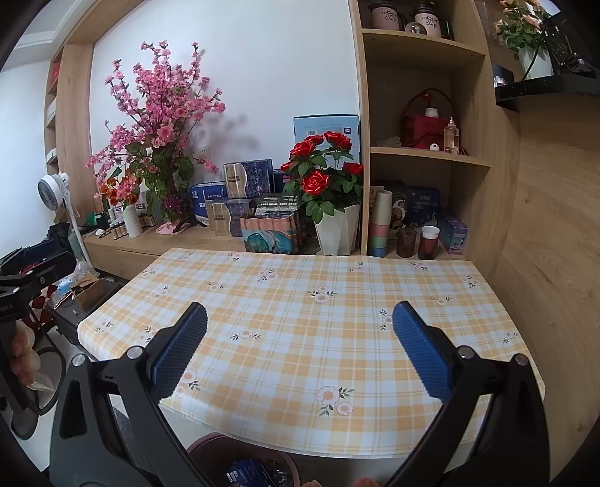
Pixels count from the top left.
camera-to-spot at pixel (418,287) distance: 57.2 centimeters.
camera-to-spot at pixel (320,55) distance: 78.2 centimeters.
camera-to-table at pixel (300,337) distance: 45.6 centimeters.
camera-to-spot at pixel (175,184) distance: 115.5 centimeters.
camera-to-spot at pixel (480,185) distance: 59.0 centimeters.
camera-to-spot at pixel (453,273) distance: 60.7 centimeters.
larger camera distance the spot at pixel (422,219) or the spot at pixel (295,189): The spot at pixel (422,219).
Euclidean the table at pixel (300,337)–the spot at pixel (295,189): 43.6 centimeters.
